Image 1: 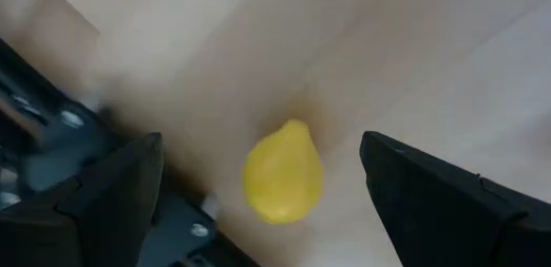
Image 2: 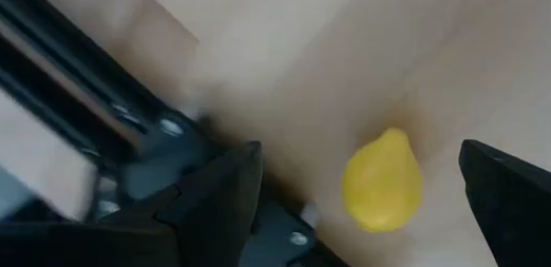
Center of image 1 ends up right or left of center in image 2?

right

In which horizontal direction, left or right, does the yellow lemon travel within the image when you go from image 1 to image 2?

right

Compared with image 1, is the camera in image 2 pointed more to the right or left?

left

